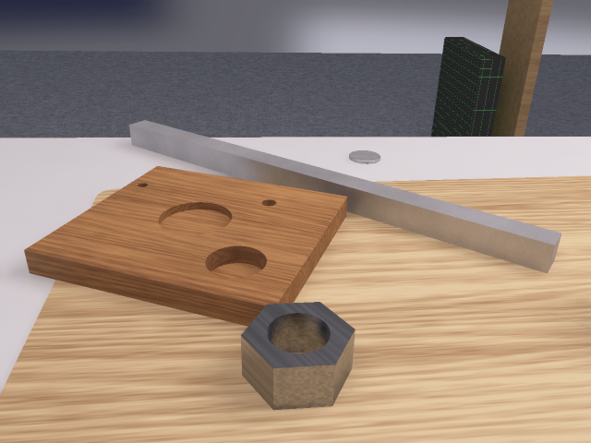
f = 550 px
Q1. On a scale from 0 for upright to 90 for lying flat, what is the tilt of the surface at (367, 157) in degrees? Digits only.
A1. 88

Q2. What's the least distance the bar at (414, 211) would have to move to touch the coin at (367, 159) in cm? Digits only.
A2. 5.5

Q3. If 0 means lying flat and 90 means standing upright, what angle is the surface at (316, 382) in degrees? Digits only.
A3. 90

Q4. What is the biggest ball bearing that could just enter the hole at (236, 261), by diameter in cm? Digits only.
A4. 2.5

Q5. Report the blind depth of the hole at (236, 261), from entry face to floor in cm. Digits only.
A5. 0.9

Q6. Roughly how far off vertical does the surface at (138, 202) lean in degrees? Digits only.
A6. 90

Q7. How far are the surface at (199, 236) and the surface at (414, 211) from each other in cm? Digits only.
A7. 10.5

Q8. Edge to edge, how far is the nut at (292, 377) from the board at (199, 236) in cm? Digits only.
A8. 0.5

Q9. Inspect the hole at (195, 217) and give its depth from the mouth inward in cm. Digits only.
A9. 0.4

